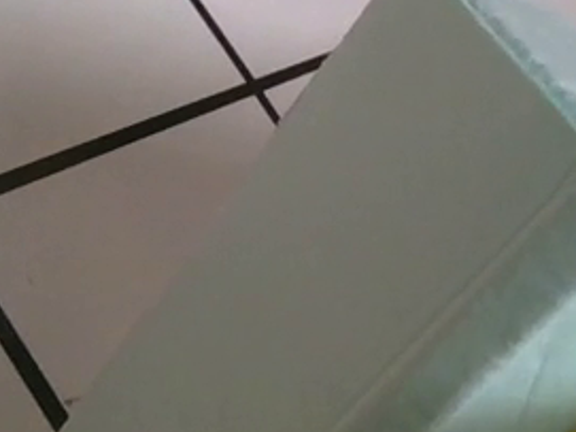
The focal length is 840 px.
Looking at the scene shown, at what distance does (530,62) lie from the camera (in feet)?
0.26

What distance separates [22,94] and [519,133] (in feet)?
0.41

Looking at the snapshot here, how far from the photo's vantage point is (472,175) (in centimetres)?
7.8

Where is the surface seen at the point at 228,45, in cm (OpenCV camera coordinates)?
(-1.6, -4.6, 22.6)

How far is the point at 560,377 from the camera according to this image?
80 mm

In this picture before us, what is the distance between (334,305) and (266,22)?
0.17 meters

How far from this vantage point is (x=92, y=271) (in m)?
0.17

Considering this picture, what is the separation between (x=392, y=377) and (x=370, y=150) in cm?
2.5

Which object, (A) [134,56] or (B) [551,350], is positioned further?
(A) [134,56]

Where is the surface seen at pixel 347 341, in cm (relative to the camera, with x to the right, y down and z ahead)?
(0.6, 1.2, 8.5)

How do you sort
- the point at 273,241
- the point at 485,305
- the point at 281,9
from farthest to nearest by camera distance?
the point at 281,9, the point at 273,241, the point at 485,305

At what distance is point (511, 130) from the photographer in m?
0.08

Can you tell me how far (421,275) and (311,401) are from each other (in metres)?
0.02

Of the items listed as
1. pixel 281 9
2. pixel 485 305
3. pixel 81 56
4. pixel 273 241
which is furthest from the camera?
pixel 281 9

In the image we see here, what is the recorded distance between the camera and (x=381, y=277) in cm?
8.4

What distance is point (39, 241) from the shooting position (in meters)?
0.16

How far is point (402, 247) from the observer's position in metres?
0.08

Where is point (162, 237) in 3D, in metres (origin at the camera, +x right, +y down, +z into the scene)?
(-0.027, 0.004, 0.181)

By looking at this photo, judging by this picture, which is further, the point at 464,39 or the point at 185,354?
the point at 185,354

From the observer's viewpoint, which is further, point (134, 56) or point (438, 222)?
point (134, 56)

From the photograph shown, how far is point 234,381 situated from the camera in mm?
99

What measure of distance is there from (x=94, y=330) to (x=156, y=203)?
0.04 m
